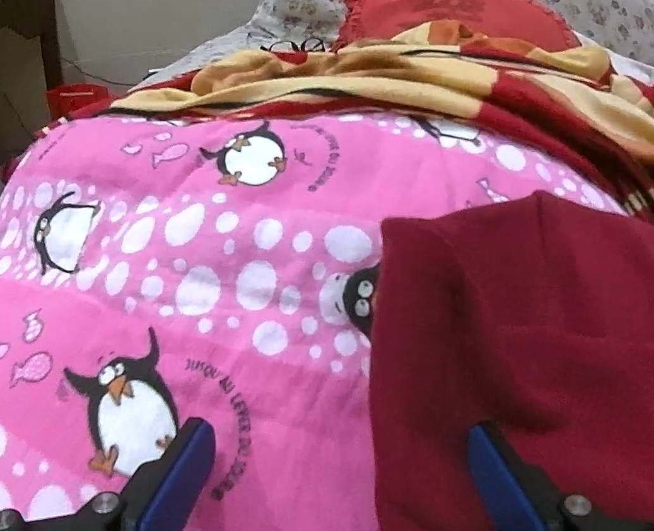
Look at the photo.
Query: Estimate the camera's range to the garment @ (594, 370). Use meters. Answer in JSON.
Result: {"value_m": 0.121}
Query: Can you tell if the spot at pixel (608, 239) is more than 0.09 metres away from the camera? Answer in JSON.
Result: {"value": true}
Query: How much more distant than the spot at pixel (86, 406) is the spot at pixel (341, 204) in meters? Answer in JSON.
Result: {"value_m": 0.058}
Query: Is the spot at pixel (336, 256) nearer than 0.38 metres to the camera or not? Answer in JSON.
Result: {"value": true}
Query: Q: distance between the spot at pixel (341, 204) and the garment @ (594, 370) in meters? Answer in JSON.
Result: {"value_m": 0.127}
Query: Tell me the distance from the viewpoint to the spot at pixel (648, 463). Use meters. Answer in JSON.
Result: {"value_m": 0.097}
